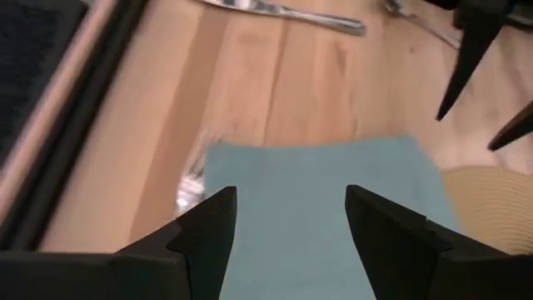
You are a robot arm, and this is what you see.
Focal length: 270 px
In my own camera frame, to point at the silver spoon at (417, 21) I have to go up.
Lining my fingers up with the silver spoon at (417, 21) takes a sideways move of 0.19 m to the right.
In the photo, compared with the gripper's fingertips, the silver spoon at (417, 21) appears higher.
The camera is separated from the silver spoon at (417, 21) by 0.37 m.
